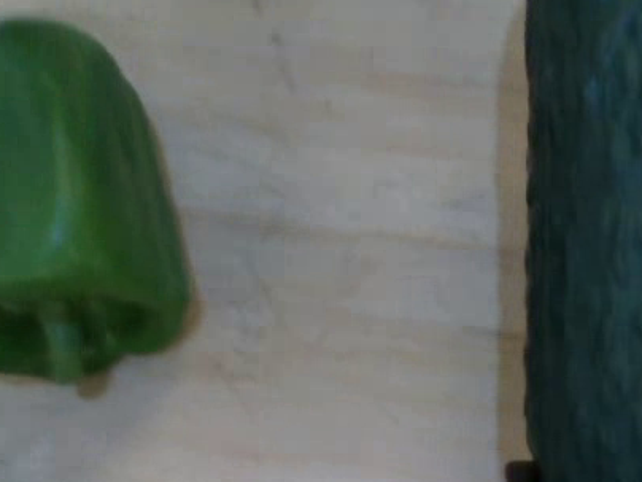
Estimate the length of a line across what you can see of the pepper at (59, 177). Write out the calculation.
Physical span ≈ 9.2 cm
Endpoints: (59, 23), (59, 380)
Span in the image = 380 - 23 = 357 px
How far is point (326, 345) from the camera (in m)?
0.278
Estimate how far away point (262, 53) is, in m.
0.286
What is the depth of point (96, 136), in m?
0.233
